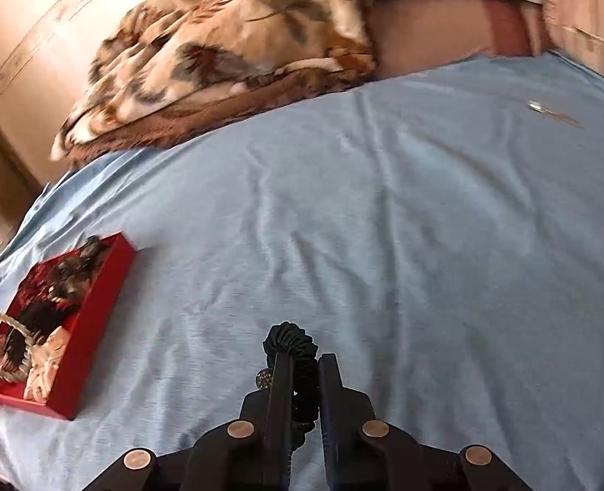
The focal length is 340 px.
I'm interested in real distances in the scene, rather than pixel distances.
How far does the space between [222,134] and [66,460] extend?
1.830 ft

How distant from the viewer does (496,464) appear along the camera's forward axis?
58mm

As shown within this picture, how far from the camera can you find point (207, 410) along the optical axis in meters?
0.208

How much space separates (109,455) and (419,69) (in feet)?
2.401

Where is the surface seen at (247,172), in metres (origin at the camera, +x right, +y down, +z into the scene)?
(-0.072, -0.098, 0.440)

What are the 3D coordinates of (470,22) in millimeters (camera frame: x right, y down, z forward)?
(325, -444, 483)

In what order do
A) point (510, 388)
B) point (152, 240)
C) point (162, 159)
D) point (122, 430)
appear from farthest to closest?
point (162, 159) > point (152, 240) > point (122, 430) > point (510, 388)

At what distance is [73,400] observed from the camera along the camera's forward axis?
241 mm

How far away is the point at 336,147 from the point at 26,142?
4.457 feet

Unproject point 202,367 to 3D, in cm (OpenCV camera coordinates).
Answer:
(-7.7, 9.3, 23.7)

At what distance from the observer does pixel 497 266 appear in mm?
217

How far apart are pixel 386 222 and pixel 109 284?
307 mm

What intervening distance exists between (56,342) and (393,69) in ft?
2.228

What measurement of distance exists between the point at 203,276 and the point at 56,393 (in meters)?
0.190

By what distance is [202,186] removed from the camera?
1.497 ft

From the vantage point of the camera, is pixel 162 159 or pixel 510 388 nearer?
pixel 510 388

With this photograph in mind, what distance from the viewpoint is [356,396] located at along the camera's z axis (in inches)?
3.68

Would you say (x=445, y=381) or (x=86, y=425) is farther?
(x=86, y=425)

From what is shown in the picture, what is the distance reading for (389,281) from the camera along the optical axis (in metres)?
0.243

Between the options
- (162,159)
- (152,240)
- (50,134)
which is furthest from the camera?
(50,134)

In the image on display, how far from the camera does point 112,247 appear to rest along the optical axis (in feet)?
1.177

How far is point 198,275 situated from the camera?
0.322m
